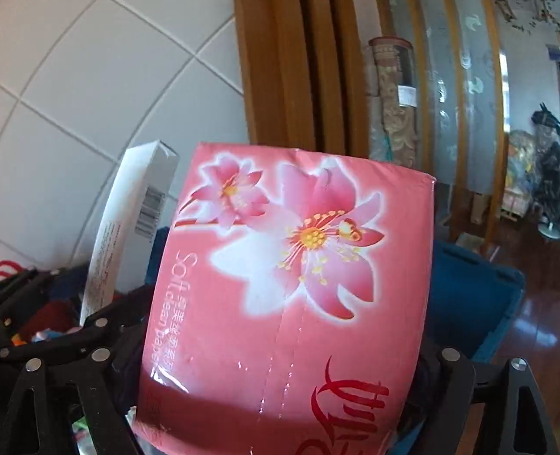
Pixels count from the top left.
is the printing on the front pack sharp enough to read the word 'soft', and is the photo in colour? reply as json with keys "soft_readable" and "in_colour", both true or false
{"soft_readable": true, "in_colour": true}
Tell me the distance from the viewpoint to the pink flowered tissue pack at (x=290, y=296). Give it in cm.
7.0 centimeters
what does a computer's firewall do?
blocks unwanted network traffic
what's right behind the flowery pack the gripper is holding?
a blue plastic bin
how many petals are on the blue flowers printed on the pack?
the flowers aren't blue, they're pink and white
